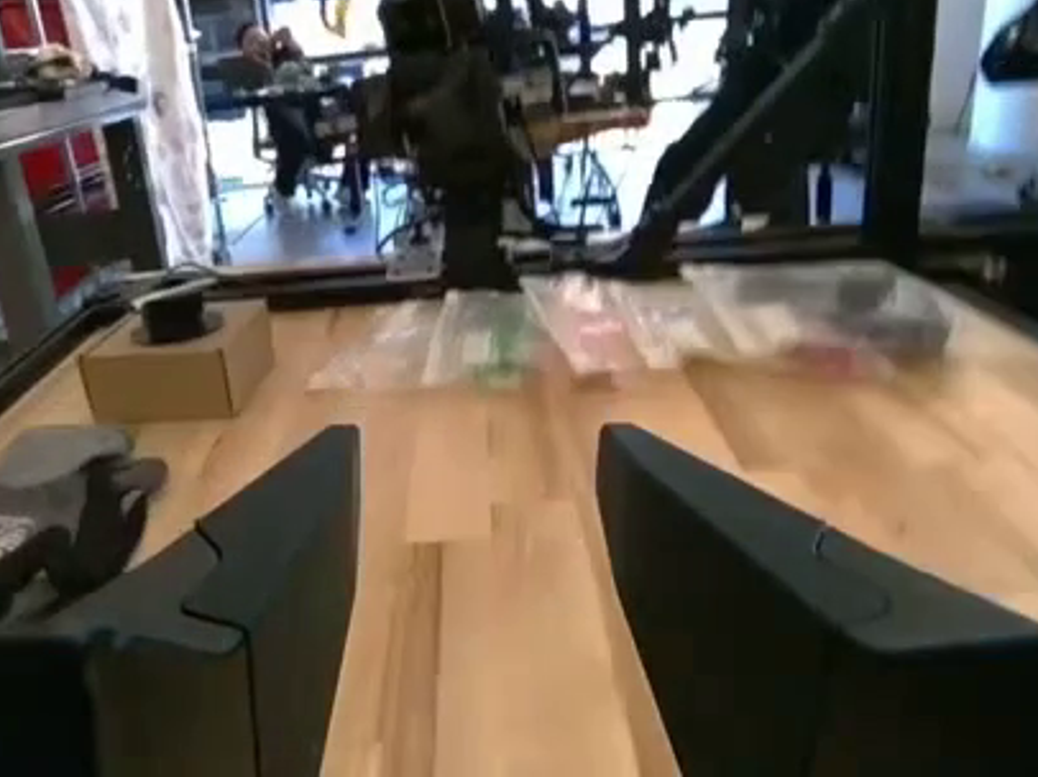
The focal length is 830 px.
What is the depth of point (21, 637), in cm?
3.4
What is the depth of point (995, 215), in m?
0.75
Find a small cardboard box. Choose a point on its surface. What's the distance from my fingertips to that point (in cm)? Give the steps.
Where the fingertips would meet: pixel (488, 468), depth: about 11.0 cm
Small cardboard box: pixel (182, 382), depth: about 56.5 cm
Ahead = object depth - fingertip depth = 56.5 - 11.0 = 45.5 cm
Right of the fingertips: about -16.7 cm
Down from the fingertips: about 2.1 cm
Distance = sqrt(ahead^2 + right^2 + down^2) = sqrt(45.5^2 + (-16.7)^2 + 2.1^2) = 48.5 cm
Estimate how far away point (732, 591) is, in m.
0.07
